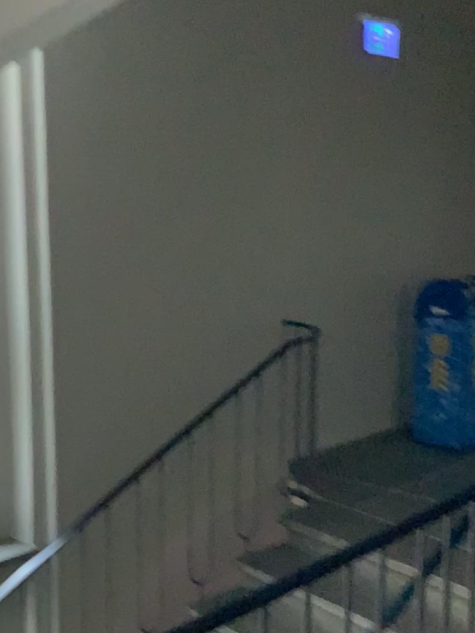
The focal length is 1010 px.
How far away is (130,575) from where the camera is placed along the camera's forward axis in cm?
482

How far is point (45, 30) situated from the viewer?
7.57ft

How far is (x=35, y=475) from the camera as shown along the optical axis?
4737mm

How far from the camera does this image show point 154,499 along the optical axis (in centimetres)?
480

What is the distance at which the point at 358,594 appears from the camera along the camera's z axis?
455cm

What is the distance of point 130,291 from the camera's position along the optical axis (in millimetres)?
4902
